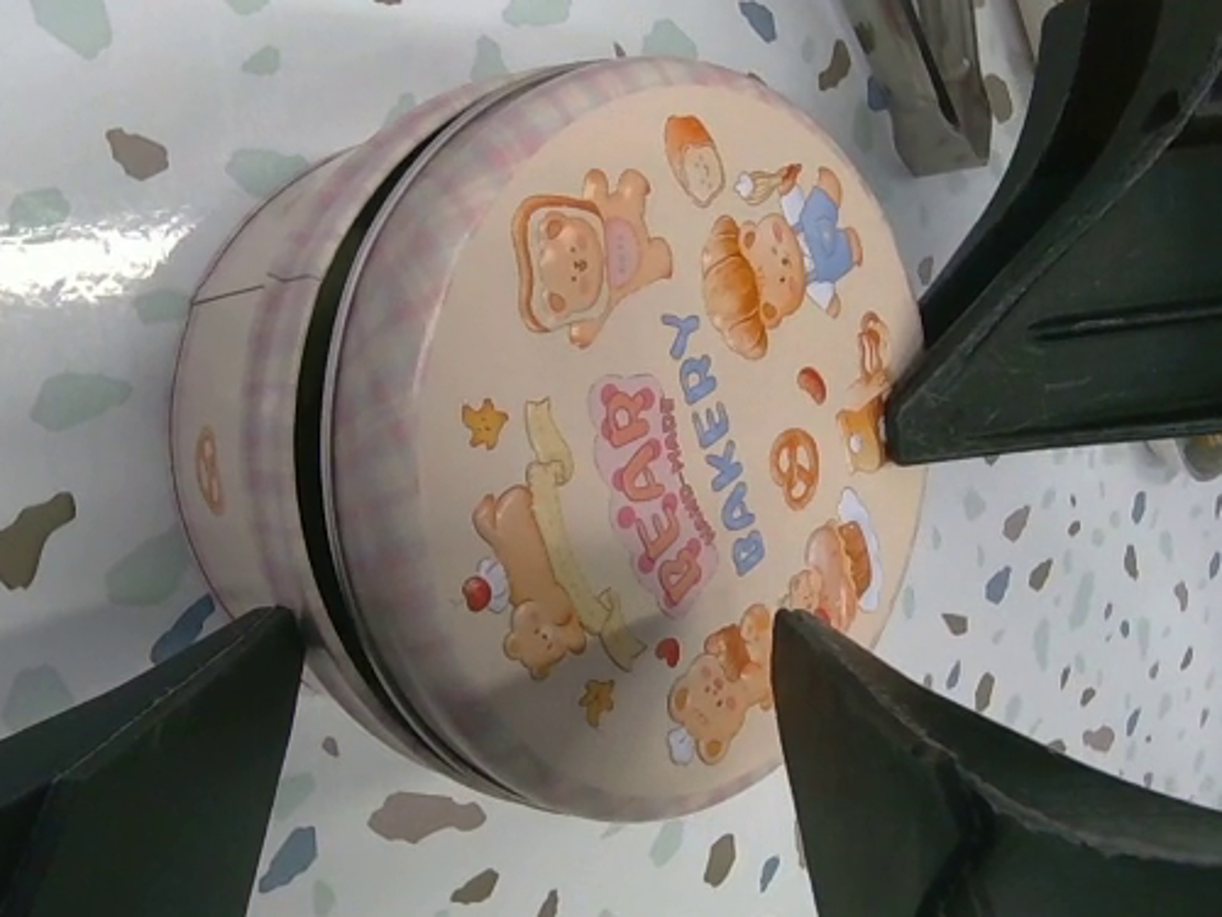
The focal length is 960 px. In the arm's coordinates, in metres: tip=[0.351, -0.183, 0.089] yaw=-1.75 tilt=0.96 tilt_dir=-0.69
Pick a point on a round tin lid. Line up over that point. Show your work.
Round tin lid: pixel (631, 328)
Spot straight below the gripper: (532, 627)
Offset right in the picture: about 0.014 m
Offset up in the picture: about 0.046 m
Picture right, in the arm's axes = (cos(yaw), sin(yaw)) = (cos(-1.75), sin(-1.75)) = (-0.178, -0.984)
Picture up, in the arm's axes = (-sin(yaw), cos(yaw)) = (0.984, -0.178)
Move = offset right * picture right + offset up * picture up = 0.014 * (-0.178, -0.984) + 0.046 * (0.984, -0.178) = (0.043, -0.022) m
New position = tip + move = (0.351, -0.183) + (0.043, -0.022) = (0.394, -0.205) m
Length of the move = sqrt(0.043^2 + (-0.022)^2) = 0.048 m
Lined up already (within 0.02 m)? 0.048 >= 0.02, so no
